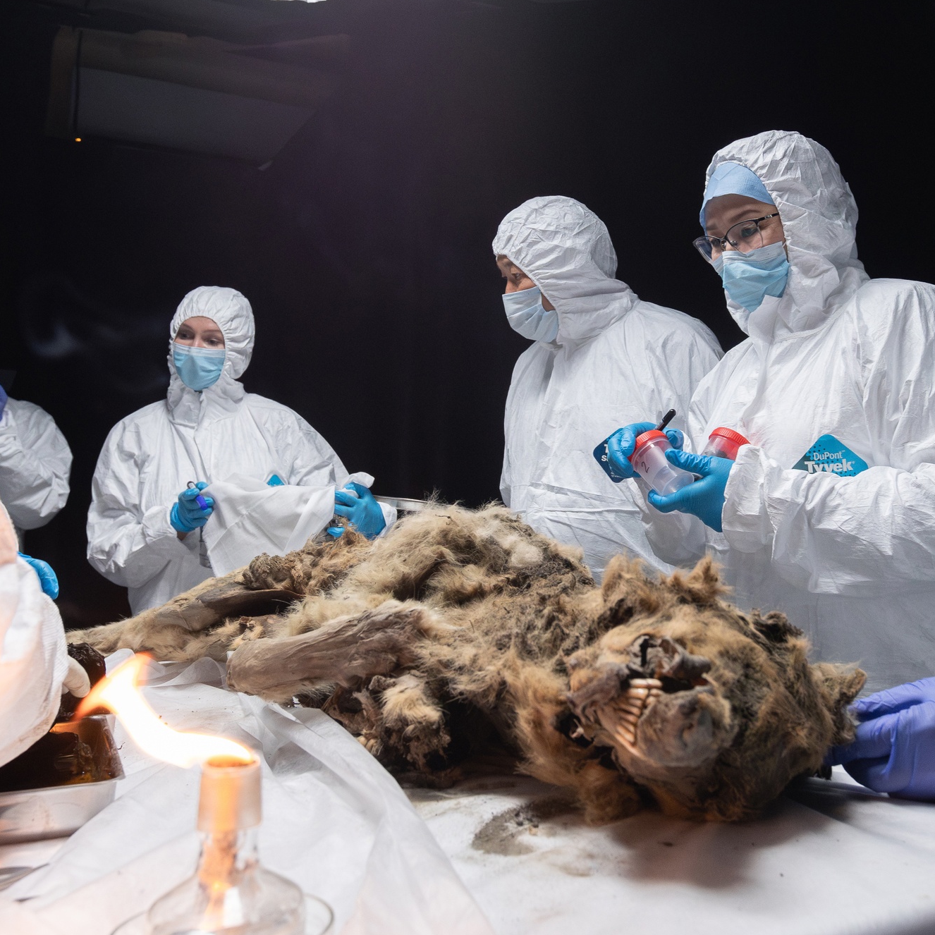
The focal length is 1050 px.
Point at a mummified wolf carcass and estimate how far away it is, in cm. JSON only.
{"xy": [519, 662], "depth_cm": 99.0}
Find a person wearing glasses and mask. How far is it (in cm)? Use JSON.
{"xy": [851, 436], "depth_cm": 182.6}
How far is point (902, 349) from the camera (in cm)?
181.8
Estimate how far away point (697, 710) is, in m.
0.764
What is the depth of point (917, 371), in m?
1.768
